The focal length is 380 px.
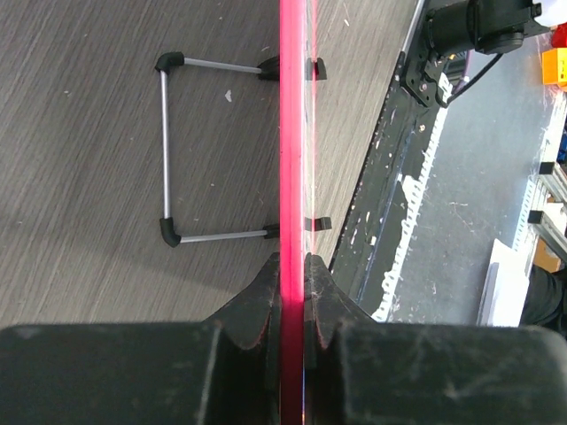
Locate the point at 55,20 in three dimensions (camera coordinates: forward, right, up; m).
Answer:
(0.270, -0.158, 0.133)

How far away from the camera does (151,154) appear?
31.5cm

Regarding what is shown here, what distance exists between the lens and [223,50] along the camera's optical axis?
1.139 feet

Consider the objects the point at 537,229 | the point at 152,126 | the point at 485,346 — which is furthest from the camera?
the point at 537,229

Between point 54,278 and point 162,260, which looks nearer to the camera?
point 54,278

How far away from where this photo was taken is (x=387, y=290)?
1.674 feet

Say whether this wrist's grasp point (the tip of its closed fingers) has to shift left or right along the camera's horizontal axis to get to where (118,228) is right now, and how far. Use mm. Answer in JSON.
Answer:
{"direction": "left", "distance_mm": 132}

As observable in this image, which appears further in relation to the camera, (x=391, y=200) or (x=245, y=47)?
(x=391, y=200)

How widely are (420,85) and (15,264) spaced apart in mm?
489

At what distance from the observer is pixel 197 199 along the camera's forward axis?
0.341 m

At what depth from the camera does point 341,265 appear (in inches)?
17.99

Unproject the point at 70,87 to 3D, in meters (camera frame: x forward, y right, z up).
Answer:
(0.278, -0.152, 0.090)

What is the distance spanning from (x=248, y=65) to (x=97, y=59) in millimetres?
131

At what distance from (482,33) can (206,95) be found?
34.3 cm

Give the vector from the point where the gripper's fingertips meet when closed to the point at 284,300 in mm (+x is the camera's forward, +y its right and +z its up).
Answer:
(-57, -3, -2)

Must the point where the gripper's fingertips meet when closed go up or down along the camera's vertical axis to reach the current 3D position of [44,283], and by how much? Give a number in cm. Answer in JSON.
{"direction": "down", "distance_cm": 3.2}

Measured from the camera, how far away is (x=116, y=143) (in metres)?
0.298

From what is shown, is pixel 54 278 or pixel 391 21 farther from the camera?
pixel 391 21

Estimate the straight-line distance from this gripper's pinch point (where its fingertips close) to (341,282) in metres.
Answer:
0.327

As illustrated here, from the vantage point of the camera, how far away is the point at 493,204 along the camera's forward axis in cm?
68.2

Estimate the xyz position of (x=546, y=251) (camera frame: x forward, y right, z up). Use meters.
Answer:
(0.969, 0.689, -0.101)

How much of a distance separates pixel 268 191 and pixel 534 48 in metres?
0.710

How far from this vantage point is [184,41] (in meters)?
0.325

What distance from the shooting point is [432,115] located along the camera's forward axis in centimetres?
54.7

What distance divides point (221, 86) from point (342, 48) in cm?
16.8

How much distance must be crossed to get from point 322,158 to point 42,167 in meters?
0.265

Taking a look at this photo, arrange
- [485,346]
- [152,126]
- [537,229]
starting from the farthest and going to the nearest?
[537,229] → [152,126] → [485,346]
